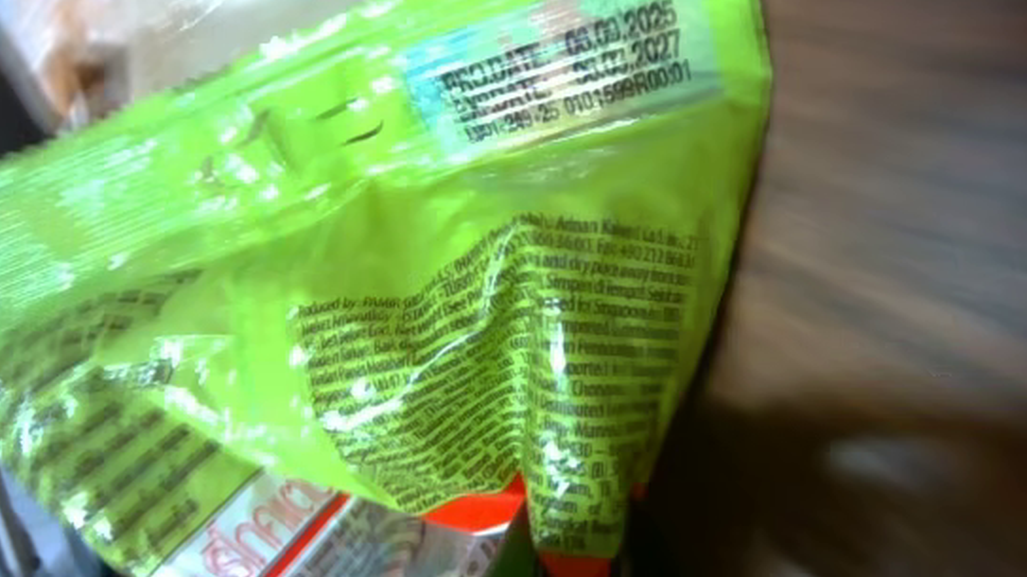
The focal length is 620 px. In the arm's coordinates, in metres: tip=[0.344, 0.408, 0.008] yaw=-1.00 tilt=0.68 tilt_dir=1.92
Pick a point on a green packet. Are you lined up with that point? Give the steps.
Green packet: pixel (354, 273)
Spot straight below the gripper: (640, 484)
Offset right in the picture ≈ -0.031 m
Offset up in the picture ≈ 0.038 m
Picture right, in the arm's axes = (cos(yaw), sin(yaw)) = (cos(-1.00), sin(-1.00)) = (0.540, -0.841)
Picture up, in the arm's axes = (-sin(yaw), cos(yaw)) = (0.841, 0.540)
Move = offset right × picture right + offset up × picture up = -0.031 × (0.540, -0.841) + 0.038 × (0.841, 0.540) = (0.015, 0.047) m
New position = tip + move = (0.344, 0.408) + (0.015, 0.047) = (0.359, 0.455) m
Distance to move = √(0.015² + 0.047²) = 0.049 m
Lined up (within 0.02 m)? 0.049 ≥ 0.02, so no
